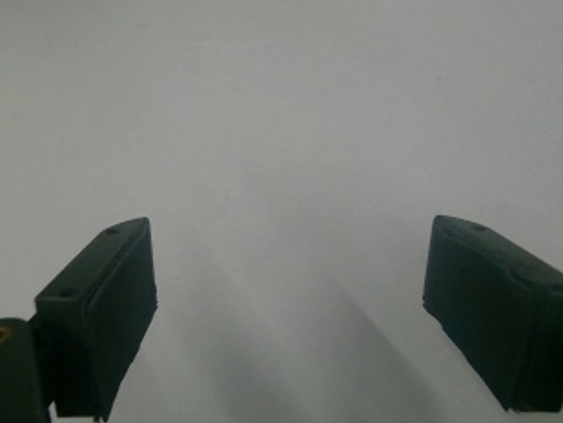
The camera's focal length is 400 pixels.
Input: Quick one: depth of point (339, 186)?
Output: about 15.4cm
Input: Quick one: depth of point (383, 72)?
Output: about 19.0cm
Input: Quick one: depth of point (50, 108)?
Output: about 18.6cm
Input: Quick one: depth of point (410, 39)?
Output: about 20.4cm
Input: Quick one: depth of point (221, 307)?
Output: about 12.8cm
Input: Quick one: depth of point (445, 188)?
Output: about 15.2cm
